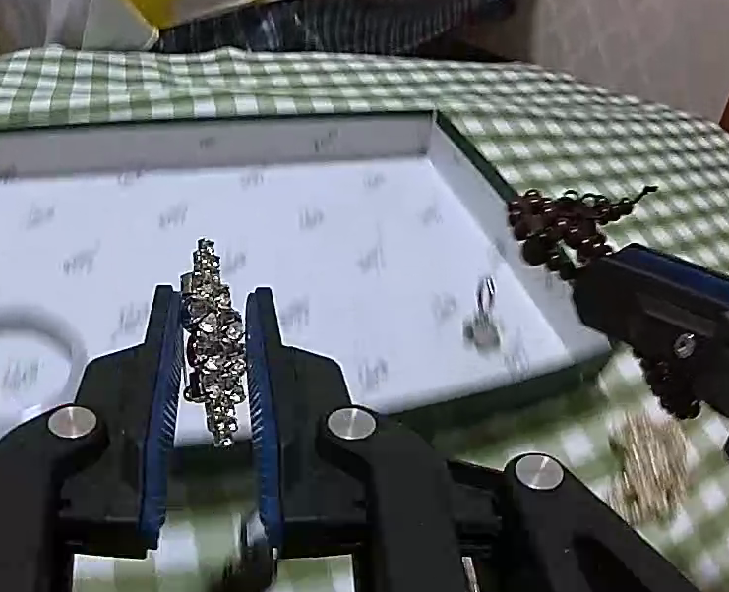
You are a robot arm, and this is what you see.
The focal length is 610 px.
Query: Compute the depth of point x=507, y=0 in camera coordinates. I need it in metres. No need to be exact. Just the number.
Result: 1.58
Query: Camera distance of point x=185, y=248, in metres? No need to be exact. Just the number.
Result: 0.30
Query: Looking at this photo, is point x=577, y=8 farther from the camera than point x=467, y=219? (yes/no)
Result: Yes.
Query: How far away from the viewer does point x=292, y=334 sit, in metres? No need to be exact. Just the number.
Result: 0.28
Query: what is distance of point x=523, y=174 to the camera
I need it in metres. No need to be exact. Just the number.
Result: 0.42
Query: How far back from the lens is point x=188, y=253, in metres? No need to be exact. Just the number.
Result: 0.30
